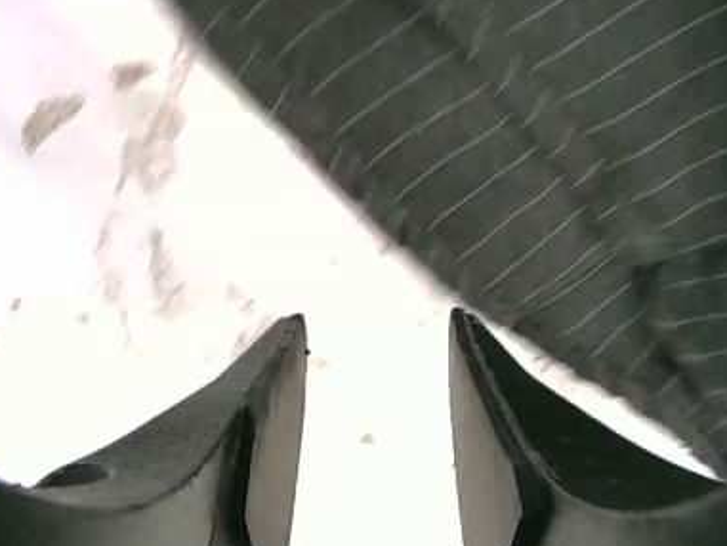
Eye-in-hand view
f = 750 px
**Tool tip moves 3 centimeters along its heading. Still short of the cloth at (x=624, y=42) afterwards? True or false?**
true

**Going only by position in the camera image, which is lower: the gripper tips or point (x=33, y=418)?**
In the camera image, point (x=33, y=418) appears lower than the gripper tips.

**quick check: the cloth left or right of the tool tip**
Right, no doubt.

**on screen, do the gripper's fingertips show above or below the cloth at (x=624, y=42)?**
In the photo, the gripper's fingertips are below the cloth at (x=624, y=42).

